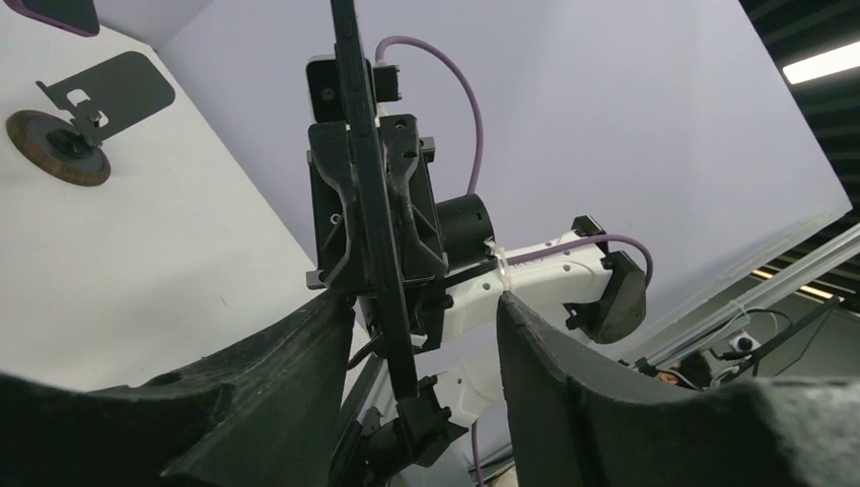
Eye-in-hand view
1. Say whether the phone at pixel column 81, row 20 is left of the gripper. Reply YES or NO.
YES
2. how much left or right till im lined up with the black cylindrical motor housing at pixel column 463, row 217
Right: 2.4 cm
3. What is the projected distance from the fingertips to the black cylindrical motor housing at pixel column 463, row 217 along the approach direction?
~15.1 cm
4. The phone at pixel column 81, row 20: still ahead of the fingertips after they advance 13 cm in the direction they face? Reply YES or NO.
YES
